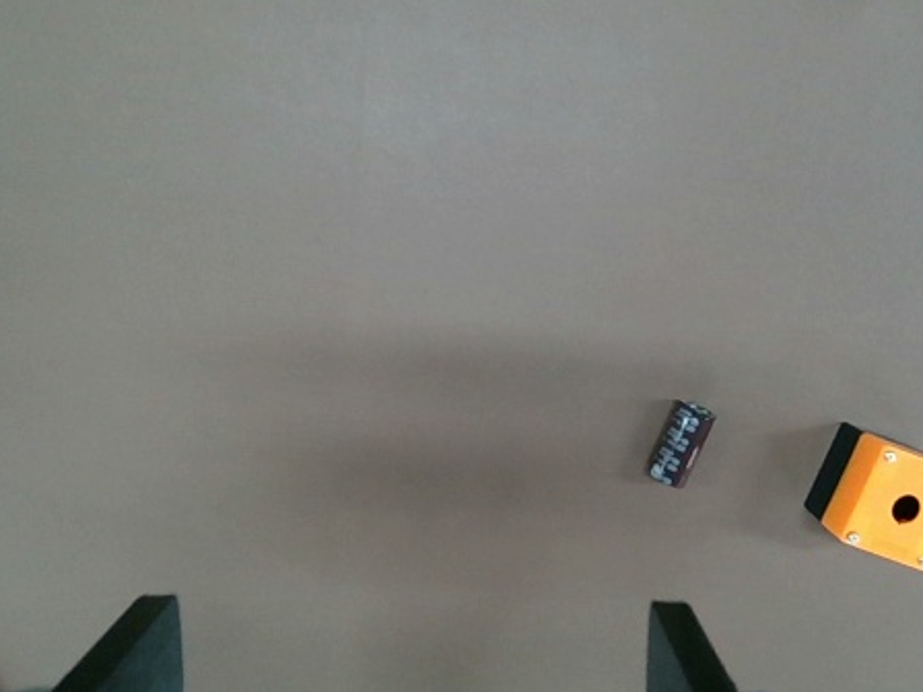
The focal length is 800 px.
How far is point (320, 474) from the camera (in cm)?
61.2
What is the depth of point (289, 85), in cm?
56.2
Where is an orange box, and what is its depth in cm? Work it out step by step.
Pixel: (878, 493)
Endpoints: (863, 548), (909, 447)
Apparent size = √((909 − 863)² + (548 − 447)²) = 111 px
Physical size ≈ 7.9 cm
Distance from the camera = focal length × physical size / apparent size = 800 × 7.9 / 111 = 56.9 cm
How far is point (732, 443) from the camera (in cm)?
61.5
